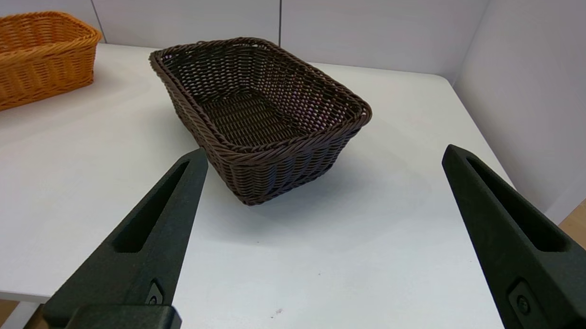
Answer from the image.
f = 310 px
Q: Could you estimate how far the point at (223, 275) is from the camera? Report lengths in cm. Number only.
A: 34.4
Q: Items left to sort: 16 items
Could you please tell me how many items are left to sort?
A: There are 16 items left to sort.
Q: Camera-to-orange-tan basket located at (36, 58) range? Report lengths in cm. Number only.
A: 54.7
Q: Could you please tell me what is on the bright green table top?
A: The table top is actually white, and there are woven baskets on it.
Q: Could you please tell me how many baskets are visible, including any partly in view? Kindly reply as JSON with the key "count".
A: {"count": 2}
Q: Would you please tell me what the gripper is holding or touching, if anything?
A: Nothing at all
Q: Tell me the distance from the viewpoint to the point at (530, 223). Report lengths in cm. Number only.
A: 8.8
